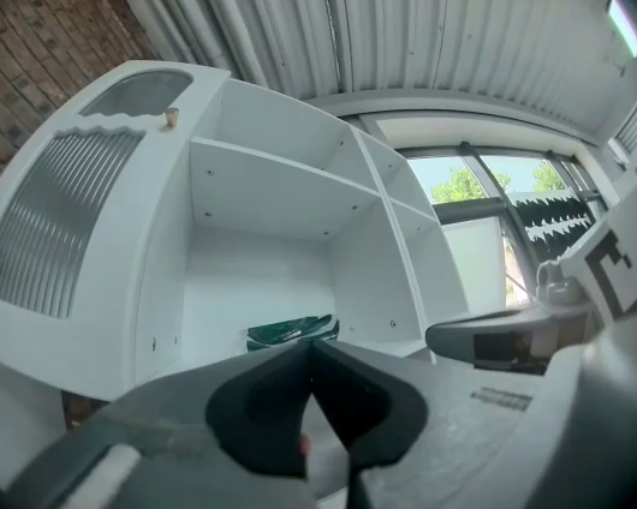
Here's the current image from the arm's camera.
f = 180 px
Estimate the camera's range to the white cabinet @ <265, 225>. Tell me briefly.
It's roughly 42.5 cm from the lens.
depth check: the spot at pixel <319, 267> vs the spot at pixel <411, 161>, which is farther
Tell me briefly.
The spot at pixel <411, 161> is more distant.
depth from camera for the spot at pixel <458, 174>
Tell me briefly.
128.1 cm or so.
Which one is more in the foreground, the spot at pixel <334, 155> or the spot at pixel <222, 243>? Tell me briefly.
The spot at pixel <222, 243> is closer to the camera.
How far does the spot at pixel <200, 293> lie from the point of view of this shot? Tell me briefly.
33.4 cm from the camera.
Estimate the distance from the camera to the spot at pixel <391, 334>. Tell me briefly.
About 33.5 cm from the camera.
